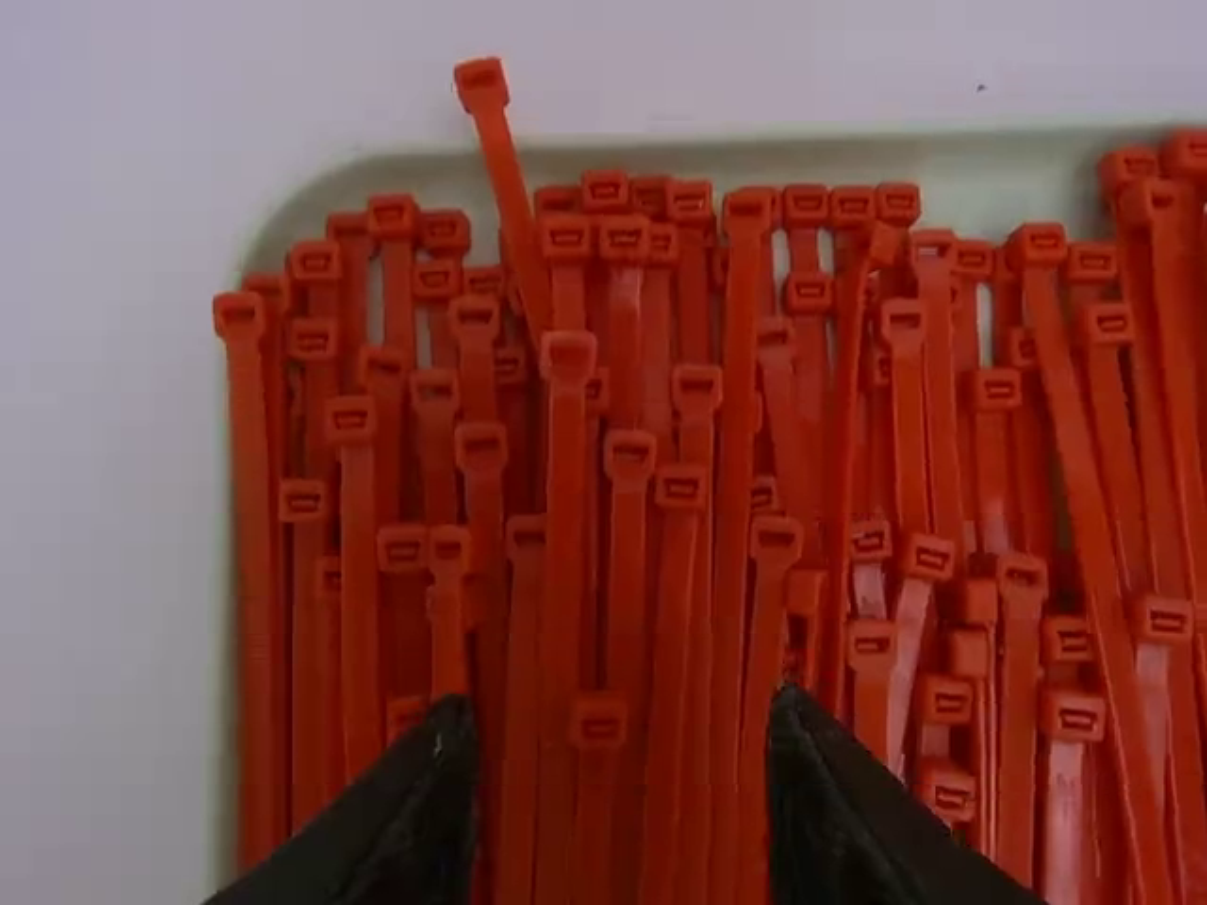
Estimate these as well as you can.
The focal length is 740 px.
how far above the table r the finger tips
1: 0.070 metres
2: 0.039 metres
2
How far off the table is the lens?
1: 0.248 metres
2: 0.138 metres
2
